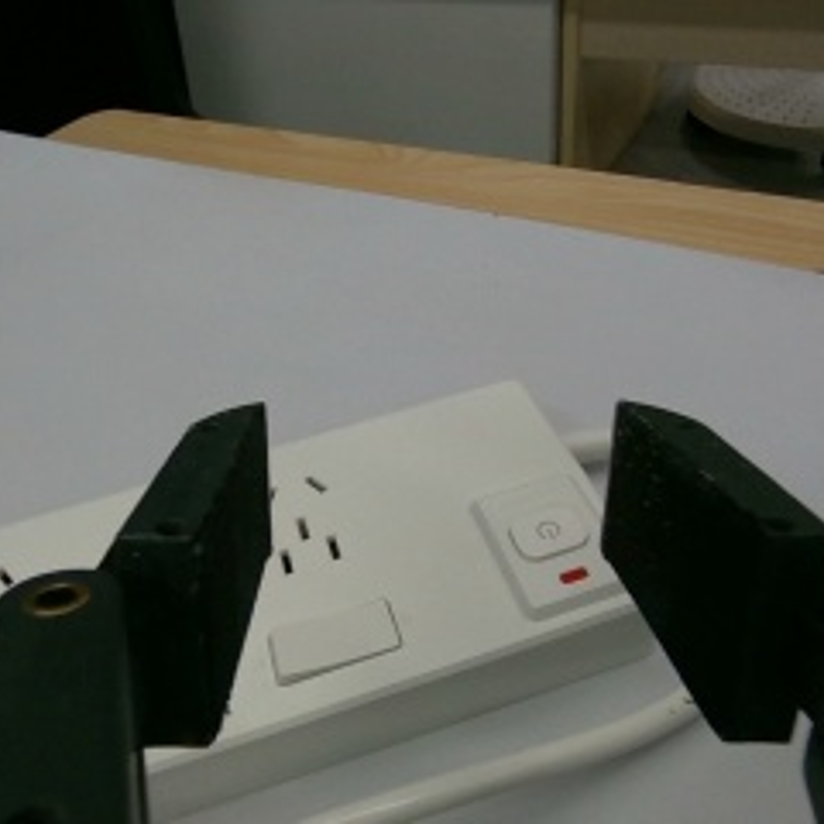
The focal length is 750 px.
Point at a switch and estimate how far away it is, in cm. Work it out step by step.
Pixel: (348, 636)
Endpoints: (272, 659), (394, 624)
Size in pixels = √((394 − 272)² + (659 − 624)²) = 127 px
Actual size ≈ 2.9 cm
Distance from the camera = focal length × actual size ÷ size in pixels = 750 × 2.9 ÷ 127 = 17.1 cm
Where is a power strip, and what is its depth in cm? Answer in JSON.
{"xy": [444, 605], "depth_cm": 17.6}
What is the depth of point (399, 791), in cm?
15.0
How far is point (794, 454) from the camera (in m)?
0.225
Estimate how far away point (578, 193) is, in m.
0.395
